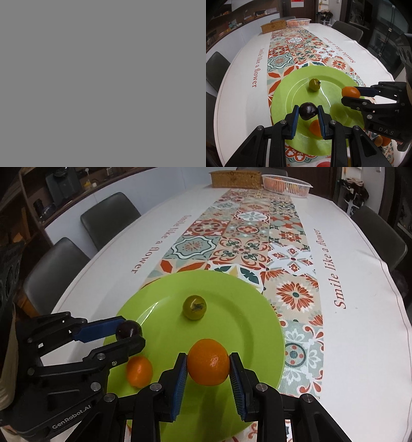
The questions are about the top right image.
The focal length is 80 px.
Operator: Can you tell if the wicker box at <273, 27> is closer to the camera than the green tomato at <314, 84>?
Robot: no
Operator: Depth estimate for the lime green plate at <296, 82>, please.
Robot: It's 19.4 cm away.
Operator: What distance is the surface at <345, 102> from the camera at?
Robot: I'd say 12.1 cm.
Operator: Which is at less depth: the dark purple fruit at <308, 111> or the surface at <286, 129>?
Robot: The surface at <286, 129> is nearer the lens.
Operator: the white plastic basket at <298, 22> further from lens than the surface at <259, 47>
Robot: yes
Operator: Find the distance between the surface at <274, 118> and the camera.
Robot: I'd say 13.6 cm.
